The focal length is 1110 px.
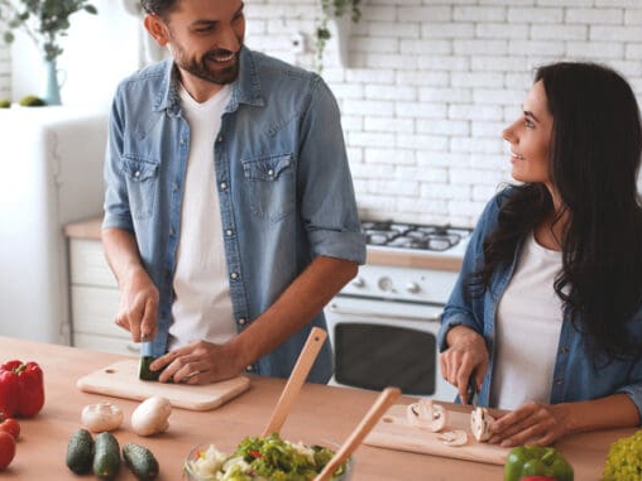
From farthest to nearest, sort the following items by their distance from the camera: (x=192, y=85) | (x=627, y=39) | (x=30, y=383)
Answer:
1. (x=627, y=39)
2. (x=192, y=85)
3. (x=30, y=383)

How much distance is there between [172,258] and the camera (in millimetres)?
2594

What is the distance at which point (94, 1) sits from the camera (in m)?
4.85

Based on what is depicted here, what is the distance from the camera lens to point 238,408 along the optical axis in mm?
2251

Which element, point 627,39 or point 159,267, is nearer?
point 159,267

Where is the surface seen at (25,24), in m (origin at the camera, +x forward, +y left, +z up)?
(4.79, 1.27, 0.93)

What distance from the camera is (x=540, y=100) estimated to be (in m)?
2.28

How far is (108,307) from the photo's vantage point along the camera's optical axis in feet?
14.8

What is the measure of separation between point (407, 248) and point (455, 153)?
0.61 metres

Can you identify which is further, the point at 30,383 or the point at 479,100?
the point at 479,100

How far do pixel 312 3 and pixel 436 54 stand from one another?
56cm

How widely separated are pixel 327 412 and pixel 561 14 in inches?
98.4

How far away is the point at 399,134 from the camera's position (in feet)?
15.0

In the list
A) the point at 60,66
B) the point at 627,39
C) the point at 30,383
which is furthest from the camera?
the point at 60,66

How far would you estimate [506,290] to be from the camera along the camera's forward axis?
2389mm

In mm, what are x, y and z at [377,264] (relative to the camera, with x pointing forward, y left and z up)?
(4021, -203, -87)

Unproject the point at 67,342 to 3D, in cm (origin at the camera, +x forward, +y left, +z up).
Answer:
(460, 105, -42)

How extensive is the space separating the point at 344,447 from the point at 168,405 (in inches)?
23.6

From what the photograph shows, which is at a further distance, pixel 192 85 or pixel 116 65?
pixel 116 65

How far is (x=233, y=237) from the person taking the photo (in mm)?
2540

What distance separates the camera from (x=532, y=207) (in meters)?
2.41

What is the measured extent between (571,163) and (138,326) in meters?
0.97

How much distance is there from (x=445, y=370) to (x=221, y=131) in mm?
750
